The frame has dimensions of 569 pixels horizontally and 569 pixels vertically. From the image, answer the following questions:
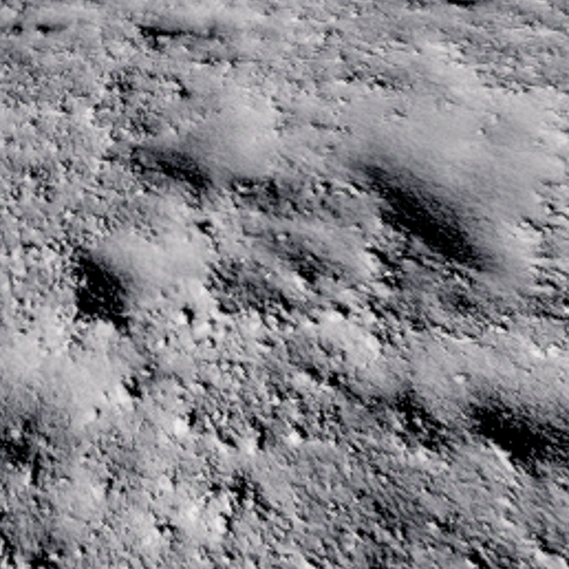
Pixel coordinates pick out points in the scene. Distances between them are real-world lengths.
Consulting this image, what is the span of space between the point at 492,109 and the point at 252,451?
2.92m

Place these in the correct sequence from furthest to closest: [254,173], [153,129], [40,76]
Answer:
[40,76], [153,129], [254,173]

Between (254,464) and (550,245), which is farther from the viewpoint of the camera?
(550,245)

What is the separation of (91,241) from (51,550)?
74.8 inches

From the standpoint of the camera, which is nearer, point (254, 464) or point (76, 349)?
point (254, 464)

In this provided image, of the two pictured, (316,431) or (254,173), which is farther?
(254,173)

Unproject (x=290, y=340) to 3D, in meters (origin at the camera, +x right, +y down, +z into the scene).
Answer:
(0.01, 0.25, 3.84)

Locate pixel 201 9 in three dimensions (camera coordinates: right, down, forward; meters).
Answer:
(-0.82, -2.75, 6.64)

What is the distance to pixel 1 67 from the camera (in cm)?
633

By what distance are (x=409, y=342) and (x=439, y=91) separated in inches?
88.8

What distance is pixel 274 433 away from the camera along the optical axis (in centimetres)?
350

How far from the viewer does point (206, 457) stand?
3455mm

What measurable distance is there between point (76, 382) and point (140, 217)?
1.26 m

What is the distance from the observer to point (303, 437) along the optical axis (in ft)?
11.4

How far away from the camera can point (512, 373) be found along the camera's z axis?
359 centimetres

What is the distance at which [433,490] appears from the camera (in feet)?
10.7

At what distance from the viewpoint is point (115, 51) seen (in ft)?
20.5

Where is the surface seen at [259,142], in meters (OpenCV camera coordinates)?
(-0.19, -1.04, 5.03)

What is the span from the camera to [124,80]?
5.87 metres

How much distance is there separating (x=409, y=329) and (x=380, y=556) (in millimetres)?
1103

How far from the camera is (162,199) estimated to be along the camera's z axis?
186 inches

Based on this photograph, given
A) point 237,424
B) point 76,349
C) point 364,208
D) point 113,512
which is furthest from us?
point 364,208

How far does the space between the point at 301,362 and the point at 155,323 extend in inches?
33.6
